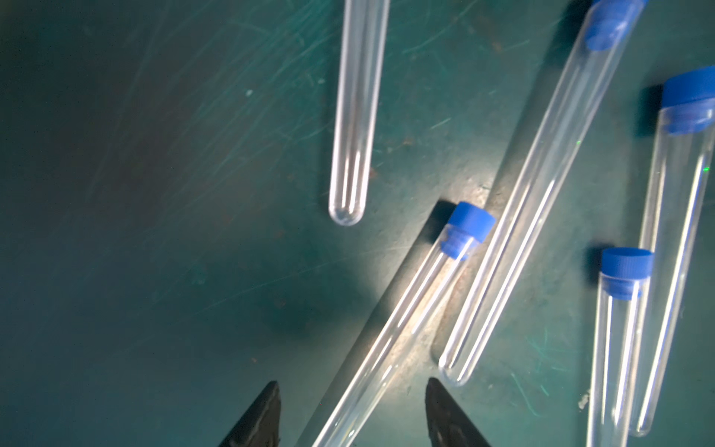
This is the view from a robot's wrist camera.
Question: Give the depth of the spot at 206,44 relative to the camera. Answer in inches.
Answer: Its depth is about 3.5 in.

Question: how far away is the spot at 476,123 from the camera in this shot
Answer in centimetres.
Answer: Roughly 10.3 cm from the viewpoint.

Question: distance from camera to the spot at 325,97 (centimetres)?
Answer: It's 9.6 cm away.

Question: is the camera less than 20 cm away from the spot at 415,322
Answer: Yes.

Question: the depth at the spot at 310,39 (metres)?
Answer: The camera is 0.092 m from the spot at 310,39.

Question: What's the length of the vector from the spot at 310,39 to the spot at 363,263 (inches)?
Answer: About 3.3 in.

